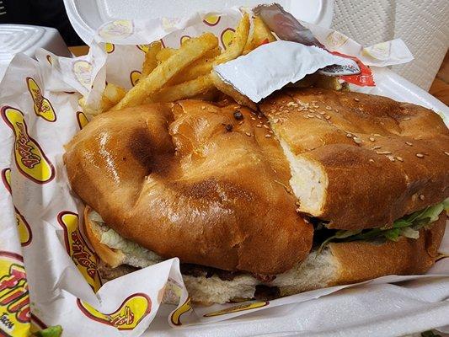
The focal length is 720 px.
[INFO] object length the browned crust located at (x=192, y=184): 0.112 m.
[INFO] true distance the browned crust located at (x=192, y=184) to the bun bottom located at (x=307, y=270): 0.068 m.
